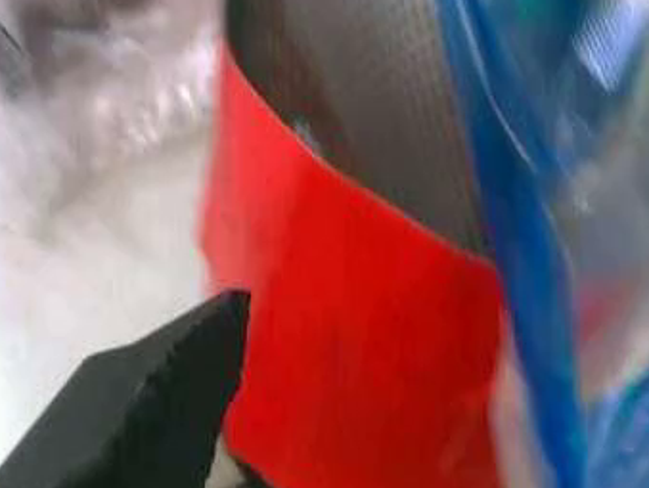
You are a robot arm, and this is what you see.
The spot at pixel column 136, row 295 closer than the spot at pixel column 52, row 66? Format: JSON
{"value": false}
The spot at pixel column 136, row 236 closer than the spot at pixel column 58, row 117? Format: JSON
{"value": false}
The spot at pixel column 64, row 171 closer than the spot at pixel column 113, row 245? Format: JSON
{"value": true}
